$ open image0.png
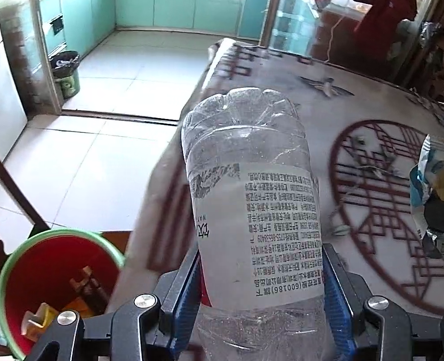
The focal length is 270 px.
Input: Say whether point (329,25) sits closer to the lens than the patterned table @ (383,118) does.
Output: nope
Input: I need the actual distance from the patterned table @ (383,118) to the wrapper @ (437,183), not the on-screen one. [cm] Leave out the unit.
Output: 44.6
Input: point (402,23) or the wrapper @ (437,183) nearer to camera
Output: wrapper @ (437,183)
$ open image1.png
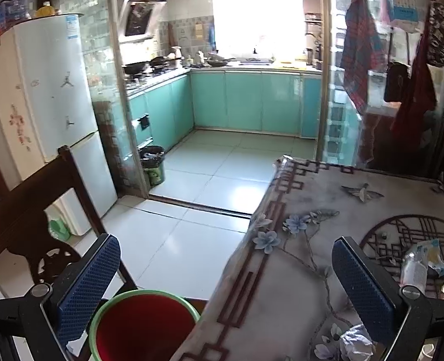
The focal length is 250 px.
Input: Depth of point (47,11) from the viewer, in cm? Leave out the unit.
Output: 100.7
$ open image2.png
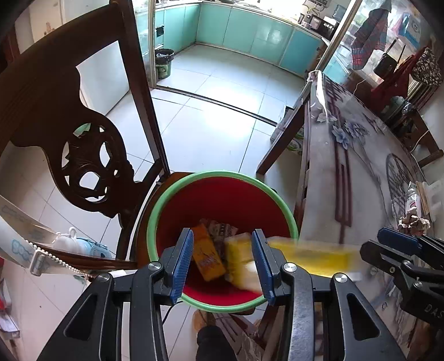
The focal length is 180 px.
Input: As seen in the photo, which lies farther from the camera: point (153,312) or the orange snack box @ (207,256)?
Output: orange snack box @ (207,256)
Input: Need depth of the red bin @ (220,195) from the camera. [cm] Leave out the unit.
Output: 35.9
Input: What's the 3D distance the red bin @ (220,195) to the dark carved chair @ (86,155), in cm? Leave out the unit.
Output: 26.8
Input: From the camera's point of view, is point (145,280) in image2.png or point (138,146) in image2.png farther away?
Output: point (138,146) in image2.png
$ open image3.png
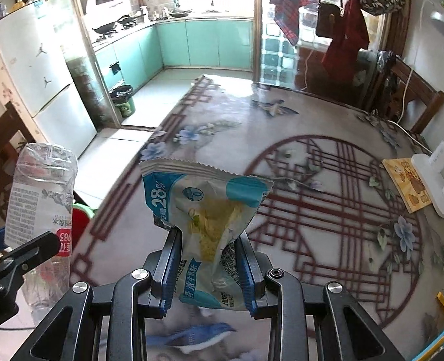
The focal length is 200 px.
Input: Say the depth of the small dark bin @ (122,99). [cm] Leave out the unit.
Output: 166.1
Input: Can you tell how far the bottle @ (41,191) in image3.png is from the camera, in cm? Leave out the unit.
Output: 10.6
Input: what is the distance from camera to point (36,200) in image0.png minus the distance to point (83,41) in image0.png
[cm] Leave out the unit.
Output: -77.0
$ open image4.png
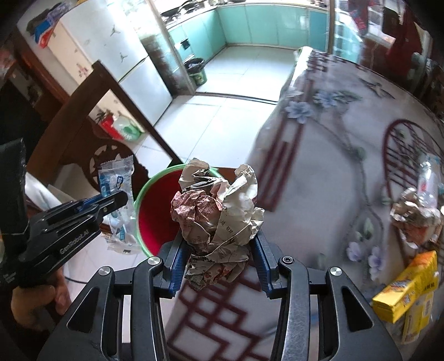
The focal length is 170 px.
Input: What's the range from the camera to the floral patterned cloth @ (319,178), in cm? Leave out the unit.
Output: 23.1
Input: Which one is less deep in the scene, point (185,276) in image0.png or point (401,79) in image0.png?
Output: point (185,276) in image0.png
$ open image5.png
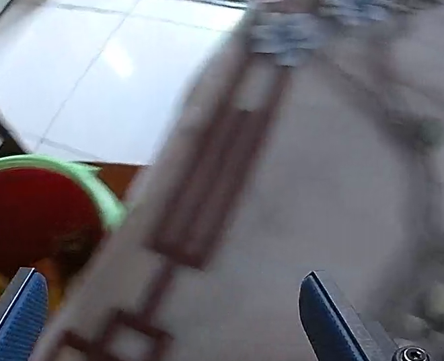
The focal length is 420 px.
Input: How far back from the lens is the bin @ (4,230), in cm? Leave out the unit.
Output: 44.4
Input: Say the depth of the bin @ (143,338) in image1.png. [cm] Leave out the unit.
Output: 56.4
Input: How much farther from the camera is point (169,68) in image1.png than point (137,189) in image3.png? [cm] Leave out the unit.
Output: 231.0
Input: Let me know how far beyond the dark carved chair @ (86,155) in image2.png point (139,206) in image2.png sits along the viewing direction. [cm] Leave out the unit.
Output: 20.9
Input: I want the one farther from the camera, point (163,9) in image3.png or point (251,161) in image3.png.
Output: point (163,9) in image3.png
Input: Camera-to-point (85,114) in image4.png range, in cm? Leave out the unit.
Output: 32.0
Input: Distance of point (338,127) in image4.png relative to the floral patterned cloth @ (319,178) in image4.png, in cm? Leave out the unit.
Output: 12.7
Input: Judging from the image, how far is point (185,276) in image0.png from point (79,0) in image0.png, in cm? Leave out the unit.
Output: 239.8
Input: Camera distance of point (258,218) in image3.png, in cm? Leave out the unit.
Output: 32.0
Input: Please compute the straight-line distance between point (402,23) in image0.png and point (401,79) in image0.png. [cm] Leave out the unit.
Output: 27.1
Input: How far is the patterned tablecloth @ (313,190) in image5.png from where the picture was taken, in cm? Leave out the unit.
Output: 27.7
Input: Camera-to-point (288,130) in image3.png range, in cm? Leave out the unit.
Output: 45.3
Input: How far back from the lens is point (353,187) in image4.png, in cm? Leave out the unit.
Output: 20.8
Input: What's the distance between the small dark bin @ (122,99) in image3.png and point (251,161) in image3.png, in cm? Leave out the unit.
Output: 177.4
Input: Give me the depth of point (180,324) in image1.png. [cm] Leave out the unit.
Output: 53.4
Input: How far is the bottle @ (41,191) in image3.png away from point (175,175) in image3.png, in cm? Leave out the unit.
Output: 10.8
